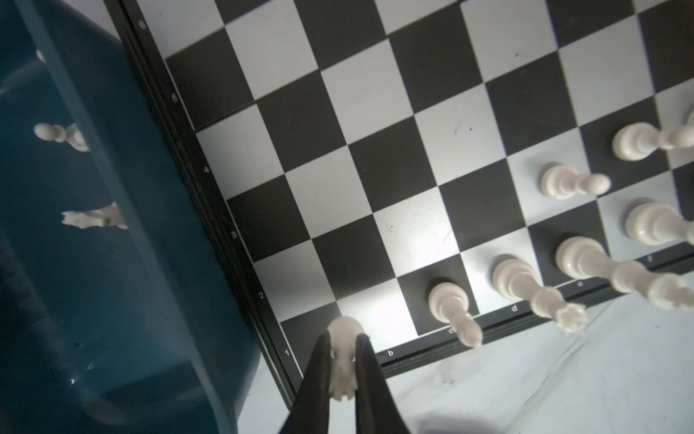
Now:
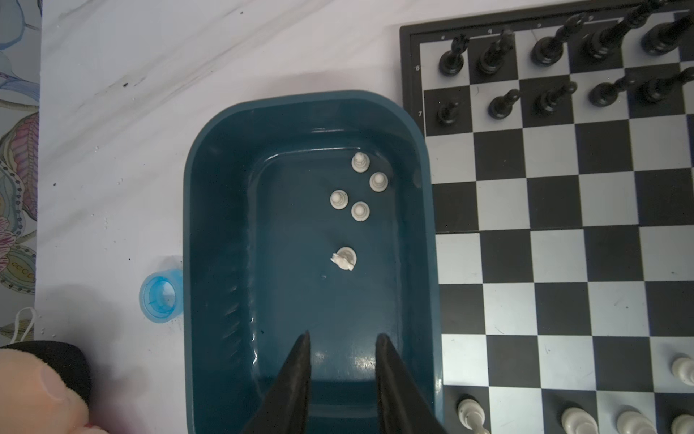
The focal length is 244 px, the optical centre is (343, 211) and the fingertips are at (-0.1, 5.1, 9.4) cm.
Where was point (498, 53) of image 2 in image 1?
out of view
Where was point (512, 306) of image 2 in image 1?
[330, 188]
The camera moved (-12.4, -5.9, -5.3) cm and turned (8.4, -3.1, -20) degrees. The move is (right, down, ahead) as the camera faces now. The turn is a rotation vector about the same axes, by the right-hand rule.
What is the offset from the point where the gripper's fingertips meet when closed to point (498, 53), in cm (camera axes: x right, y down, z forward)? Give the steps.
Same point in image 1: out of view, so can't triangulate
Estimated depth ~ 17.4 cm
Right of the camera ~ 11.1 cm
Down from the camera ~ -10.5 cm
Offset = (right, down, depth) - fingertips = (11.1, -10.5, 17.4) - (-0.1, 5.1, 9.4) = (11.2, -15.6, 8.0) cm
Between the fingers? no
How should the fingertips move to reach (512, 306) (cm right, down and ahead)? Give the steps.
Same point in image 1: (330, 188)
Lens distortion: small
With the camera's turn undone = (330, 188) rotated by (-8.4, 3.1, 20) degrees = (345, 222)
Shift in x = 345 - 512 = -167 px
Pixels from centre = 345 - 343 = 2 px
Depth = (focal length * move right - pixels from centre * move ahead) / shift = (244 * (-12.4) - 2 * (-5.3)) / (-167) = (-3025.6 - (-10.6)) / (-167) = -3015 / (-167) = 18.1 cm
Right of the camera ~ 12.5 cm
Down from the camera ~ 6.6 cm
Offset = (right, down, depth) - fingertips = (12.5, 6.6, 18.1) - (-0.1, 5.1, 9.4) = (12.6, 1.5, 8.7) cm
Between the fingers? no
